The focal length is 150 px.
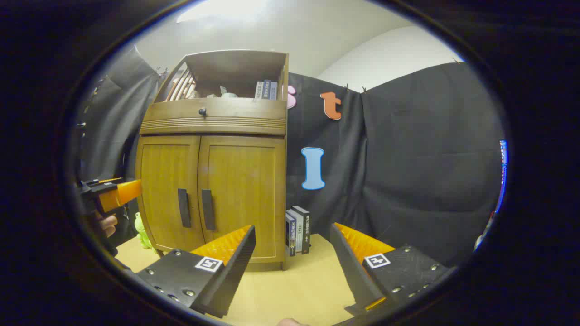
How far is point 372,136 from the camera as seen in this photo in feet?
3.383

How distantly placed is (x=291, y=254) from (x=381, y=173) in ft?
2.854

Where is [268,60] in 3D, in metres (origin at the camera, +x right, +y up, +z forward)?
(-0.116, 0.635, 0.571)

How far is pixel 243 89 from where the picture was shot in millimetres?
811

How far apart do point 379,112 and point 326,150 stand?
1.963 ft

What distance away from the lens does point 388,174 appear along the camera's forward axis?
886 mm

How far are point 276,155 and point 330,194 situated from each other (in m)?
0.855

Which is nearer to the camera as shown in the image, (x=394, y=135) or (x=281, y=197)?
(x=281, y=197)

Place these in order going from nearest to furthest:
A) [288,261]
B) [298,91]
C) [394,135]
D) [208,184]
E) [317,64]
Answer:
[208,184]
[288,261]
[394,135]
[298,91]
[317,64]

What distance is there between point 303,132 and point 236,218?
876 mm

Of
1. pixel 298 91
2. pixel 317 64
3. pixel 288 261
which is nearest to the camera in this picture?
pixel 288 261

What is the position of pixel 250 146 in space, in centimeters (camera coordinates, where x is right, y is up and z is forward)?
(-12.6, 7.2, 43.5)

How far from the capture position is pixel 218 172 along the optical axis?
1.319 feet

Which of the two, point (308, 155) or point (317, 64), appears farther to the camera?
point (317, 64)

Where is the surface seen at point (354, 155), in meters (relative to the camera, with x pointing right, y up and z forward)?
(0.549, 0.113, 1.177)

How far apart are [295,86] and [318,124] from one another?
1.421 feet

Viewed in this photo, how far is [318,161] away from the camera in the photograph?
112.7cm

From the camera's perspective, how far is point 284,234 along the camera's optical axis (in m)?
0.455

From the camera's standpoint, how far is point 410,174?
0.725 meters

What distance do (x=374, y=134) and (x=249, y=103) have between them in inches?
39.51

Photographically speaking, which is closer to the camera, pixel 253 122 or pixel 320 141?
pixel 253 122

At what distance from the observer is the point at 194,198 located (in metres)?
0.380

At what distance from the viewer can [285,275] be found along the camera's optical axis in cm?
47.3
